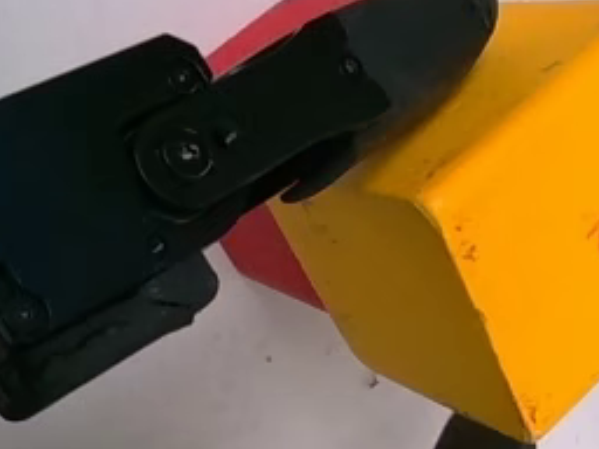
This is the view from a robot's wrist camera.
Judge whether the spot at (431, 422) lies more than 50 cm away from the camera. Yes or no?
no

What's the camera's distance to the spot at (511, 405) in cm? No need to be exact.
13

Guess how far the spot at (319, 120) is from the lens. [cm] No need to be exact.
10

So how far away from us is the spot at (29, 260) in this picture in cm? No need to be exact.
8

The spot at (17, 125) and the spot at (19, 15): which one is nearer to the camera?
spot at (17, 125)

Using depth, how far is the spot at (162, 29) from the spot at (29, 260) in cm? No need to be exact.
12

